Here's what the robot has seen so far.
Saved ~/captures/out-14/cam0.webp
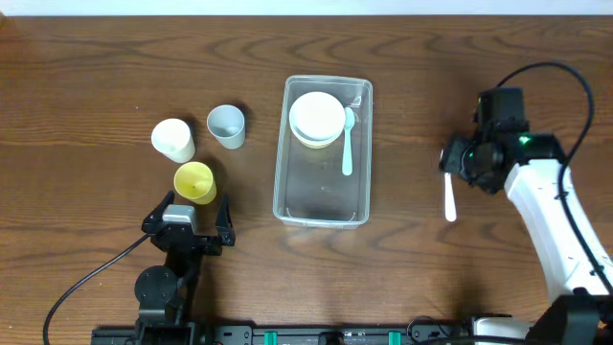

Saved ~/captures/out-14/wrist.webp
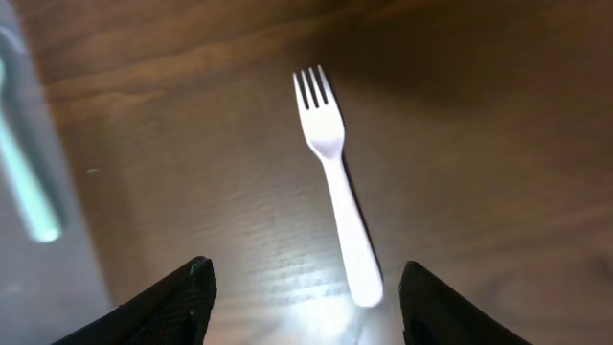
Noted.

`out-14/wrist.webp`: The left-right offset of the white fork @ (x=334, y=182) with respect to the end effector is 2.0 centimeters to the right.
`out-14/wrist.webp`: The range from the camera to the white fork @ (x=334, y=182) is 20.7 centimeters.
